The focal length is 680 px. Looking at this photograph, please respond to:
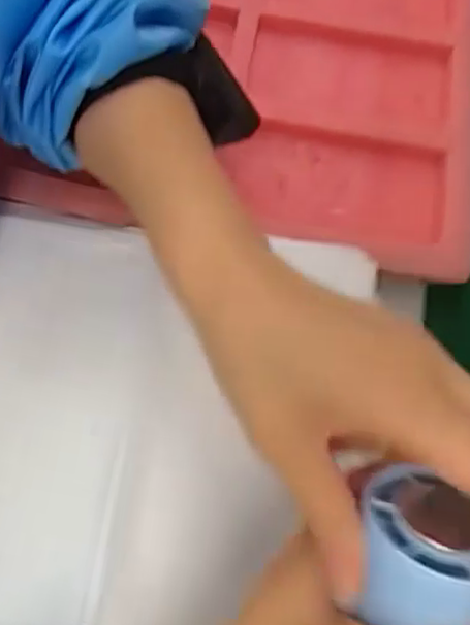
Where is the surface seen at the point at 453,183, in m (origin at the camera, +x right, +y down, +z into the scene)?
(0.146, -0.089, 0.457)

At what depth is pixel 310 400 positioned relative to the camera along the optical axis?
0.256m

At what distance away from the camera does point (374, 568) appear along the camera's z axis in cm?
26.1

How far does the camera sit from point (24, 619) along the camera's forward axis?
1.325 feet

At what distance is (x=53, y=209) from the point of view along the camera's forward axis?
0.439 m

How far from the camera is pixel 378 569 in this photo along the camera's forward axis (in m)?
0.260

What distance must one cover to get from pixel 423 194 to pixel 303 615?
0.933 feet

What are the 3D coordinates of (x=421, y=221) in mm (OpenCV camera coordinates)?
(124, -64, 461)

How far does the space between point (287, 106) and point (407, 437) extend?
286 millimetres

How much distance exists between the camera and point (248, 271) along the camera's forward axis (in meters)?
0.288

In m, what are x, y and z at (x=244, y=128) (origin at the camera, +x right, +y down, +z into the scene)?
(0.006, -0.108, 0.383)

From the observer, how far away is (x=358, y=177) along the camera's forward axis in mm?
463

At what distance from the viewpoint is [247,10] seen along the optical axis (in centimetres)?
46.4

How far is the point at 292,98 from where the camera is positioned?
46.3 centimetres
